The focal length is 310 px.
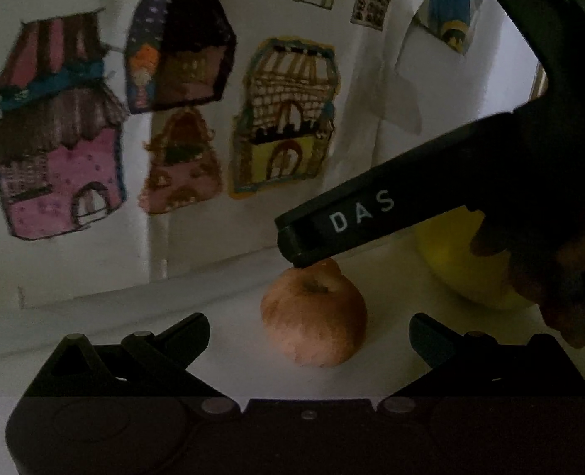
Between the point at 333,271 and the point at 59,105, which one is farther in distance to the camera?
the point at 333,271

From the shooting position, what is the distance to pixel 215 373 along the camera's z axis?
0.566 feet

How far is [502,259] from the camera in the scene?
0.210 m

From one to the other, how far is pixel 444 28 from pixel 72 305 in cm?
38.9

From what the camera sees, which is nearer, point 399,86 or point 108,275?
point 108,275

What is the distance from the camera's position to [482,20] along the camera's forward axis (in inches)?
10.10

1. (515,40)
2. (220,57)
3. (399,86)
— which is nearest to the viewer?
(220,57)

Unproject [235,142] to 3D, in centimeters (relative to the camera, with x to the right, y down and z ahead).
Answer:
(-3.3, -5.5, 17.4)

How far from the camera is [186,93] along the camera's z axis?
14.1cm

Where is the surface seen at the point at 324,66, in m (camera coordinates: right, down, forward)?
(0.020, -0.115, 0.186)

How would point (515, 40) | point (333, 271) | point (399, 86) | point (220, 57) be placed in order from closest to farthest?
point (220, 57) → point (333, 271) → point (399, 86) → point (515, 40)

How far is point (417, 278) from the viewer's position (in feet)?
0.951

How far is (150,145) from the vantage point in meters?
0.143

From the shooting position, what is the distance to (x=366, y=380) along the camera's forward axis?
0.187 meters

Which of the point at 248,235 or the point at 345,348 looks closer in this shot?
the point at 345,348

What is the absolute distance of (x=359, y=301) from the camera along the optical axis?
188 mm

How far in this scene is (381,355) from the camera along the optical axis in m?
0.207

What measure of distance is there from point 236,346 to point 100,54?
0.187 metres

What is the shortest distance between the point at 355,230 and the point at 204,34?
0.124 metres

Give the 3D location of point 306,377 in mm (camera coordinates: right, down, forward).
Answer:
(8, 88, 183)

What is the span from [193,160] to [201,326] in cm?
8.9

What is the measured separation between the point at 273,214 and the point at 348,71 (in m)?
0.119

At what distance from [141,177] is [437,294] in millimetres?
267
